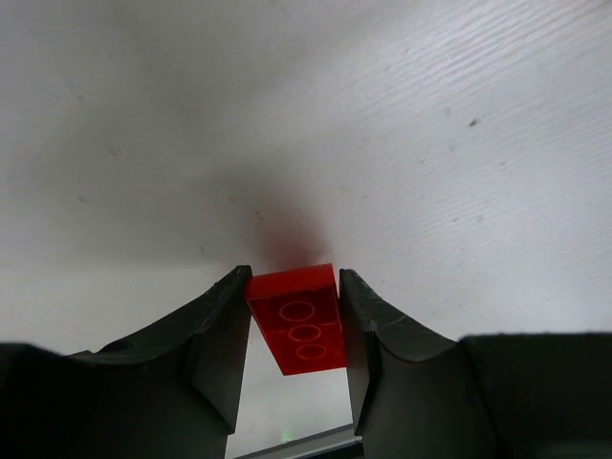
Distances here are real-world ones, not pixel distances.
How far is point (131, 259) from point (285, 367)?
0.257ft

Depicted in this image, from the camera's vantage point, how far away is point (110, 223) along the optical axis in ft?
0.447

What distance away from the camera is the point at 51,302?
0.162 meters

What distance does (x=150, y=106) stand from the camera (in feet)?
0.358

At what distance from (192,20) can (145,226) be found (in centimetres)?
7.5

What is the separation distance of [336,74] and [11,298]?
0.161 meters

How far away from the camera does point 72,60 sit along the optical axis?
0.323ft

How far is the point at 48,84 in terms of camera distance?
0.334 feet

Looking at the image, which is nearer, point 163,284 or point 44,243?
point 44,243

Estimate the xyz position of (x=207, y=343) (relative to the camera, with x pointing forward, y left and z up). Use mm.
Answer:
(84, 23, -25)

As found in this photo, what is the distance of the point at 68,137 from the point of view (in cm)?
11.2

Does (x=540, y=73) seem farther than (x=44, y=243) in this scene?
No

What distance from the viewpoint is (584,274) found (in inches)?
7.59

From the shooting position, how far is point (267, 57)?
0.103 m

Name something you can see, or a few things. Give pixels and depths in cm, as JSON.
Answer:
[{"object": "red lego", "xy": [297, 318], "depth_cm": 13.7}]

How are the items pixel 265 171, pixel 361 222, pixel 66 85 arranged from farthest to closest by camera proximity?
pixel 361 222, pixel 265 171, pixel 66 85

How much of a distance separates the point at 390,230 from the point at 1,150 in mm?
136

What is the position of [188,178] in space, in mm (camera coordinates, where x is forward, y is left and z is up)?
(127, 41, 19)
